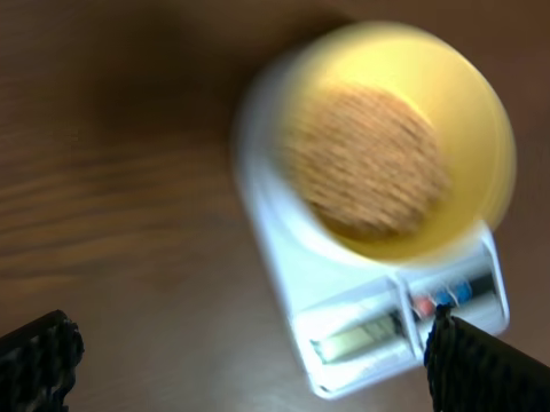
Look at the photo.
What's the 3D distance pixel [154, 47] to pixel [343, 285]?
Answer: ~20.6 cm
Estimate the camera's range to pixel [232, 383].
Answer: ~24.8 cm
How far is pixel [44, 127] from where the picture was taken?
Answer: ~23.6 cm
Say how far pixel [10, 90] is from pixel [44, 127].
Answer: ~3.2 cm
how far is it pixel [232, 383] to pixel [149, 253]
Answer: ~10.4 cm
Depth reading at pixel [154, 47]?
Answer: ~25.3 cm
